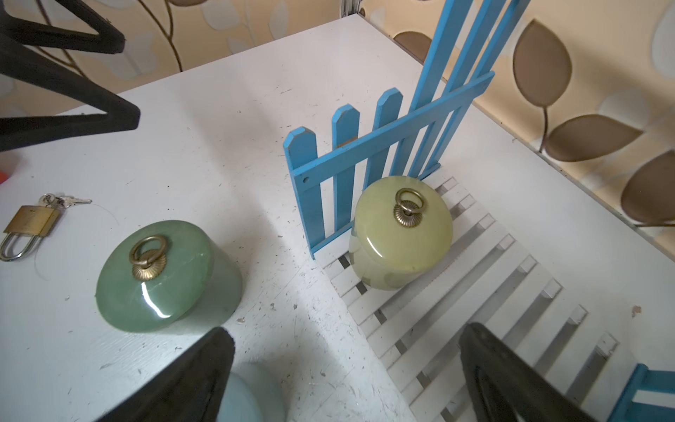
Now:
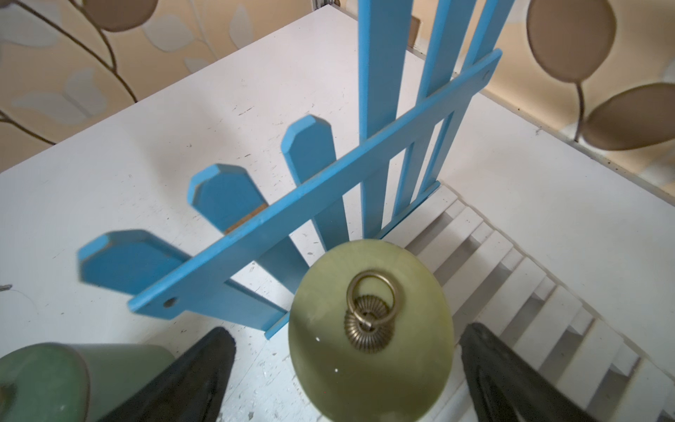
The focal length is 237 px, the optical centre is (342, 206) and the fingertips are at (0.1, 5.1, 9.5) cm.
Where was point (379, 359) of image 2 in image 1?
[412, 232]
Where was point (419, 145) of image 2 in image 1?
[437, 126]
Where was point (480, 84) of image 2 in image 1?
[478, 92]
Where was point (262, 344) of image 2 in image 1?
[303, 261]
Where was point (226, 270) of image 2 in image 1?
[328, 170]
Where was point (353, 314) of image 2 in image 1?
[399, 206]
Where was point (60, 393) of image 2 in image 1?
[199, 246]
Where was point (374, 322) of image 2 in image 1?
[412, 210]
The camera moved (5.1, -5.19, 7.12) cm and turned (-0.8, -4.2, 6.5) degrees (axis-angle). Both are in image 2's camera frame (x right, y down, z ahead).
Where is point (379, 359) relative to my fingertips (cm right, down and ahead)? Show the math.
In image 1: (412, 232)
Lens distortion: small
Corrected for the turn = (412, 232) rotated by (0.8, 4.2, -6.5) degrees = (434, 220)
Disparity in y = 220 - 359 = -139 px
Pixels from centre = 220 - 206 = 14 px
Depth = (focal length · move down - pixels from centre · move ahead) / disparity = (237 · (-5.19) - 14 · 7.12) / (-139) = (-1230.03 - 99.68) / (-139) = -1329.71 / (-139) = 9.6 cm
Right of the camera ≈ 1.5 cm
Down from the camera ≈ 5.8 cm
From the fingertips = (right, down, depth) - fingertips = (1.5, 5.8, 9.6) - (0.1, 5.1, 9.5) = (1.4, 0.7, 0.1) cm
Is that point where the fingertips would close? yes
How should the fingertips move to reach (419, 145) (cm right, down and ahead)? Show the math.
In image 1: (437, 126)
Lens distortion: small, but non-square pixels can throw off triangulation
Depth by eye ≈ 15.4 cm
Right of the camera ≈ 5.0 cm
Down from the camera ≈ -3.7 cm
From the fingertips = (right, down, depth) - fingertips = (5.0, -3.7, 15.4) - (0.1, 5.1, 9.5) = (4.9, -8.8, 5.9) cm
Is that point where the fingertips would close? no
